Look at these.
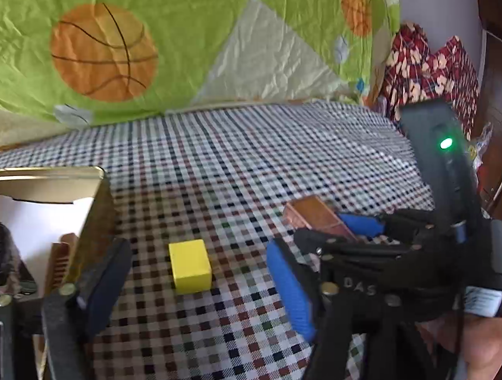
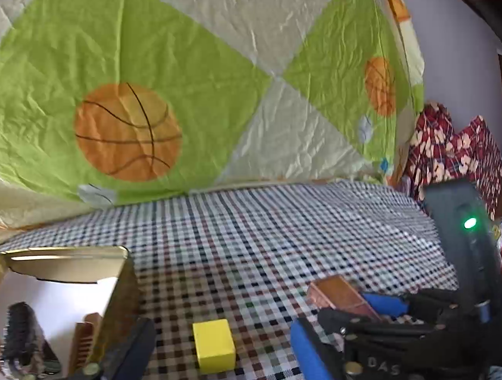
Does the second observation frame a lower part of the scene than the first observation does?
No.
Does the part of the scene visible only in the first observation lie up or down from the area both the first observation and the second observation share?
Down.
